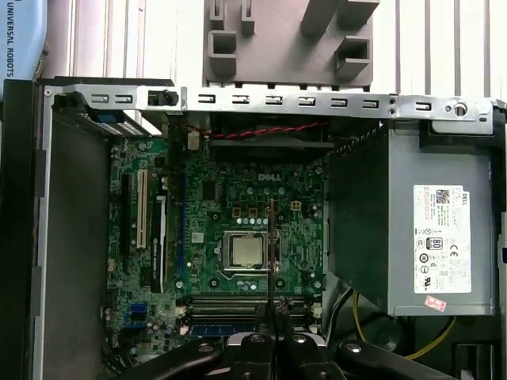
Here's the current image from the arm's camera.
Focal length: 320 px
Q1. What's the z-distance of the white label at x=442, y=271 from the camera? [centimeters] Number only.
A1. 22.5

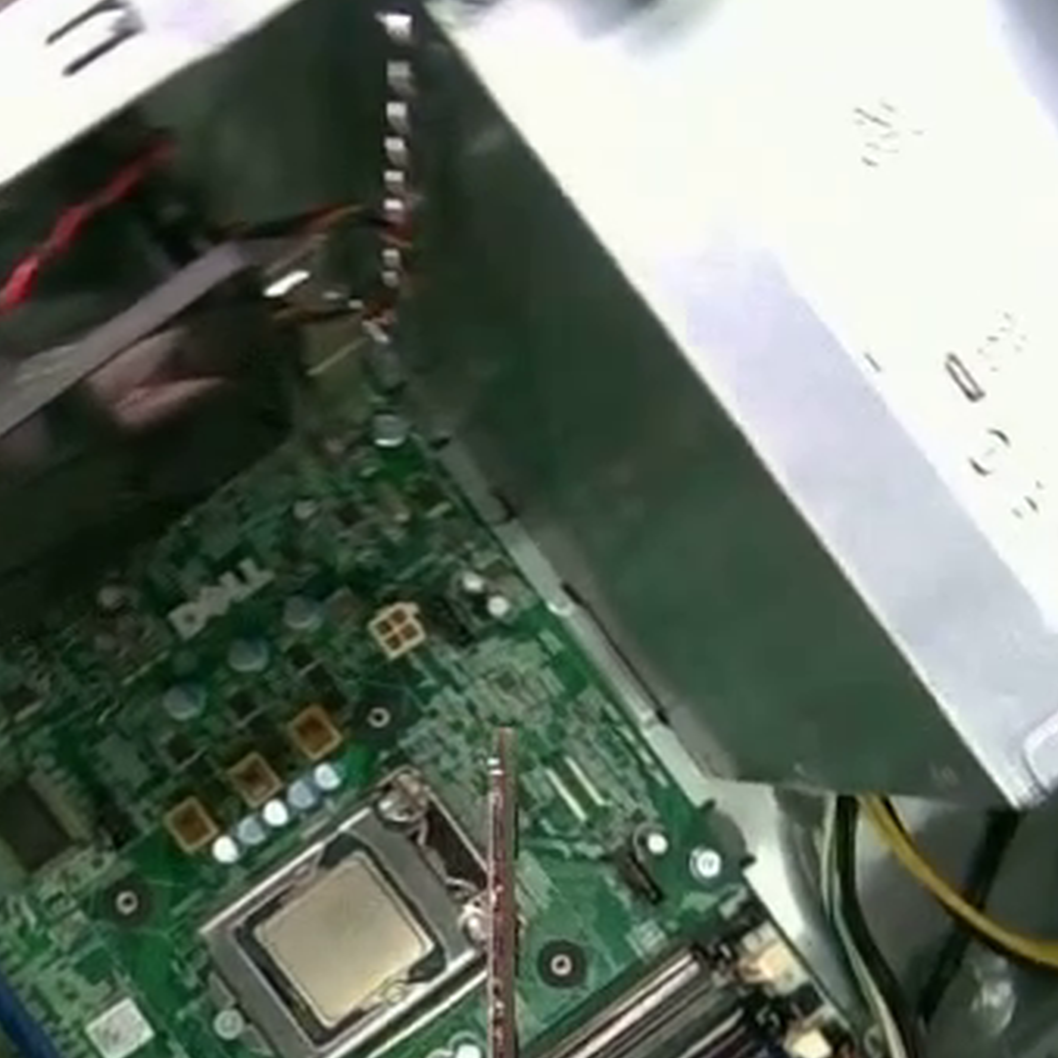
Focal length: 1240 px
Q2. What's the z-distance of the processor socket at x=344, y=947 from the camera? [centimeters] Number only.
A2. 29.5

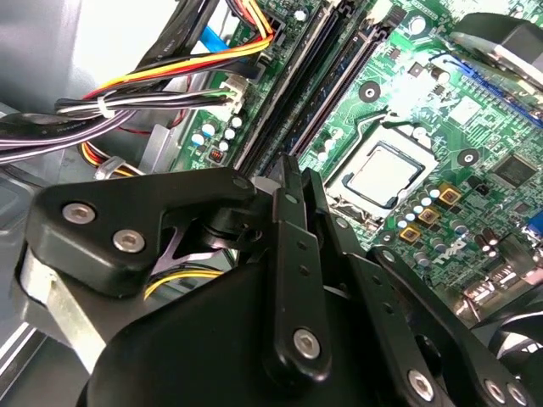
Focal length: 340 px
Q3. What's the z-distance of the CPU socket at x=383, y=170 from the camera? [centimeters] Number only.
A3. 20.8

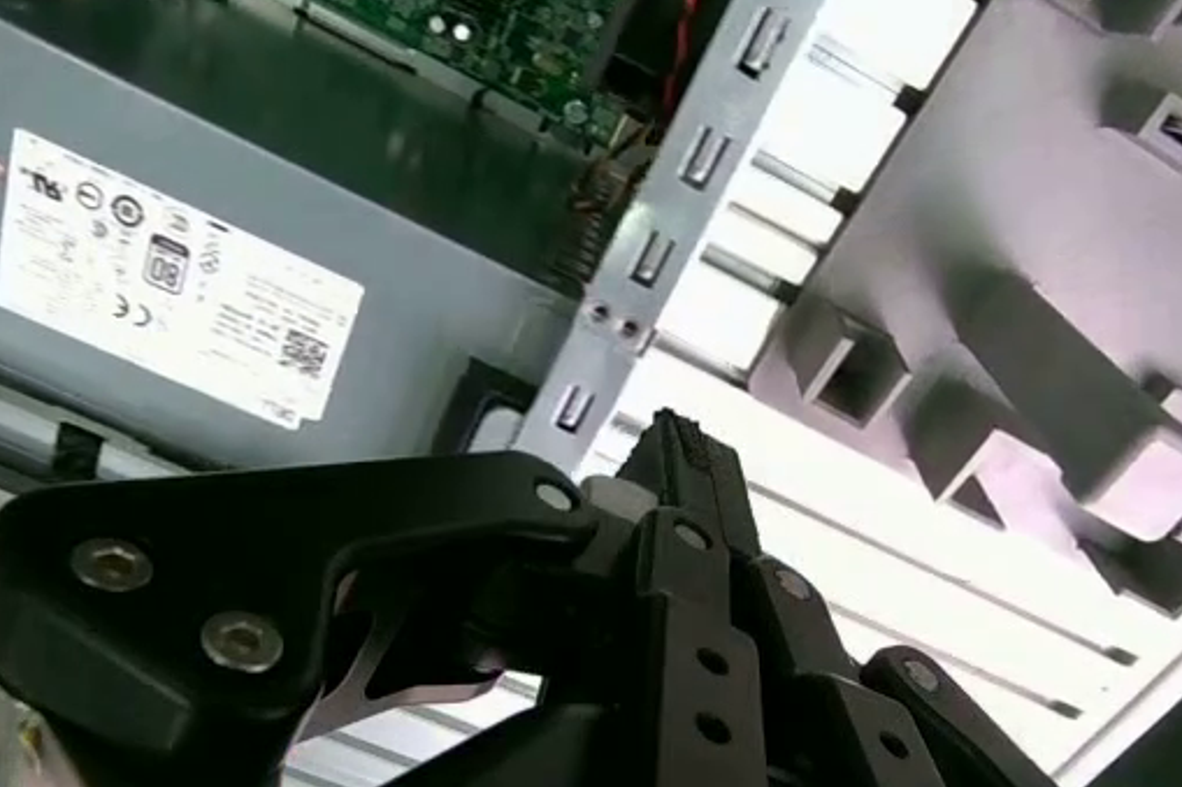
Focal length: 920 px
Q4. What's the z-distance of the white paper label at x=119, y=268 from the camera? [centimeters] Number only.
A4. 20.6

